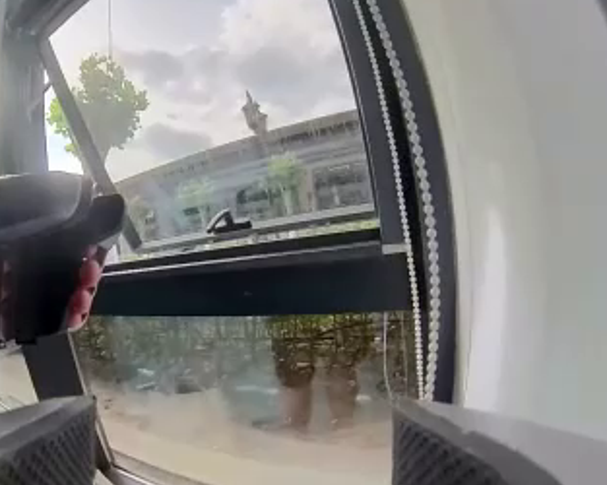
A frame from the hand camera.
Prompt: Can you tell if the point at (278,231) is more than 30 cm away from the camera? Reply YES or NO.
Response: YES

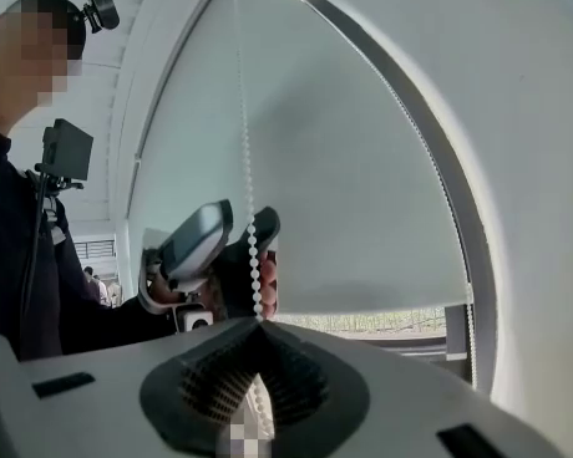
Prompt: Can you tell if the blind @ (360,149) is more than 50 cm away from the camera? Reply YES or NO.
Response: NO

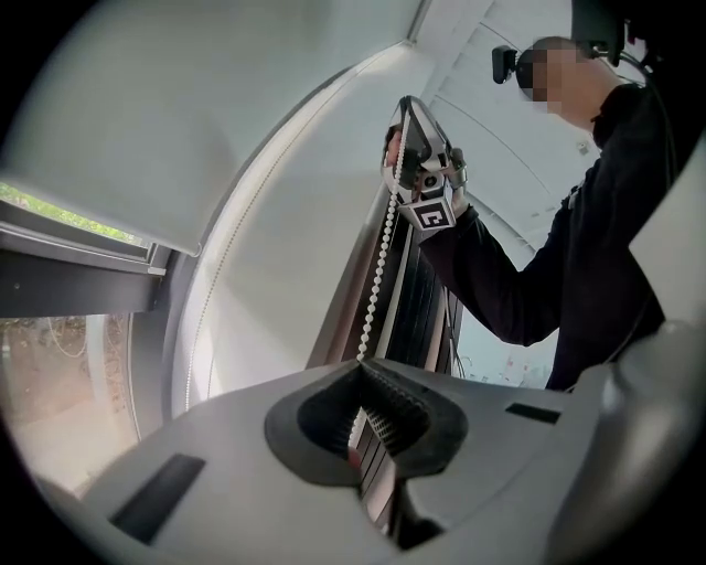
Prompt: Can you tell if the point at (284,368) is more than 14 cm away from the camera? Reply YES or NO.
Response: YES

